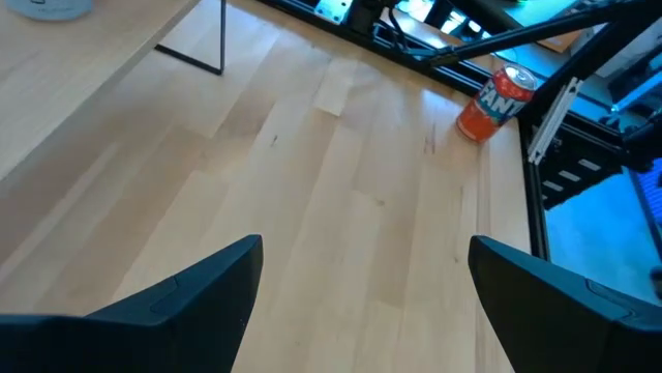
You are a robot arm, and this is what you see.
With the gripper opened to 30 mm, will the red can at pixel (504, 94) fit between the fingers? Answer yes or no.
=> No.
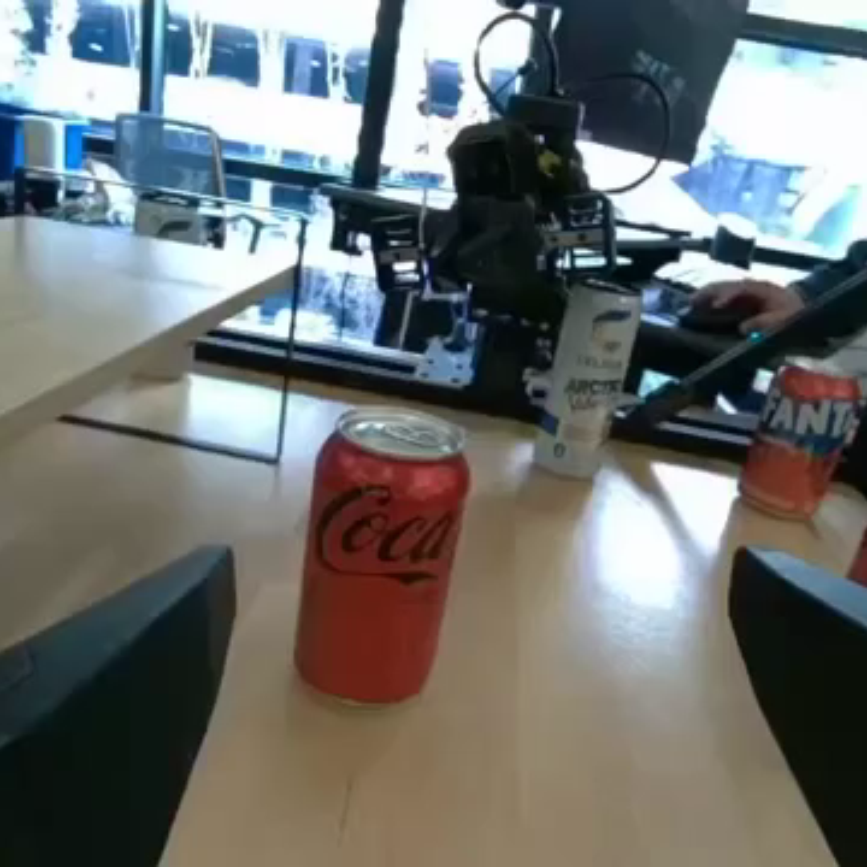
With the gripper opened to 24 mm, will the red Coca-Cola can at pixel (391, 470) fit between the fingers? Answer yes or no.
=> No.
